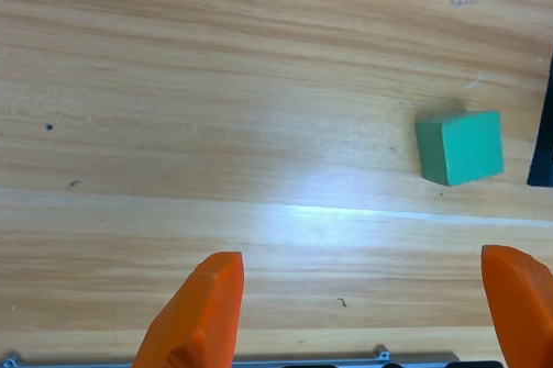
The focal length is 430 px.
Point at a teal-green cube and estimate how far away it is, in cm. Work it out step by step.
Location: (461, 149)
Edge pixels: (420, 155), (500, 142)
Apparent size = √((500 - 420)² + (155 - 142)²) = 81 px
Actual size ≈ 5.2 cm
Distance from the camera = focal length × actual size / apparent size = 430 × 5.2 / 81 = 27.6 cm
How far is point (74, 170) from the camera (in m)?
0.257
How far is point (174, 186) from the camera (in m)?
0.273
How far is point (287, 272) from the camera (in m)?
0.306
